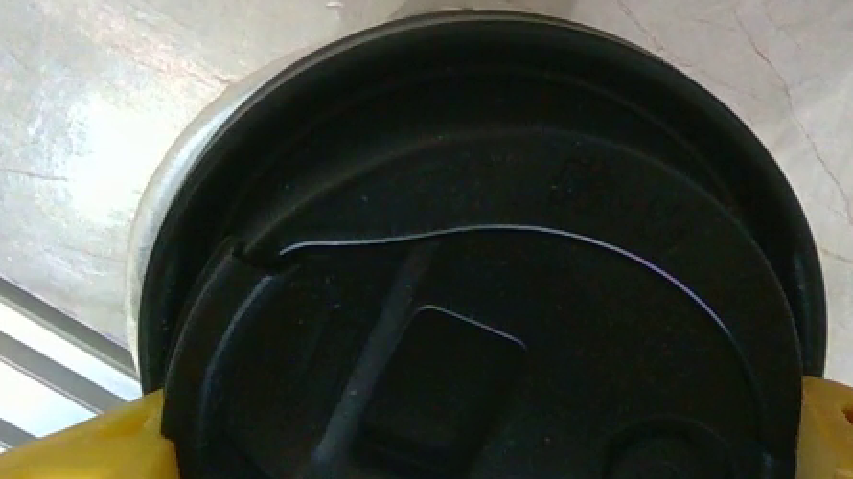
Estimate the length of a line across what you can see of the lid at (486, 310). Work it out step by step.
Physical size ~ 8.3 cm
Edges: (140, 312), (821, 309)
Apparent size = sqrt((821 - 140)**2 + (312 - 309)**2) = 681 px
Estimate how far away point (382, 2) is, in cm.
20.2
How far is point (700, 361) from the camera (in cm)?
8.0
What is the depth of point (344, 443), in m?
0.080
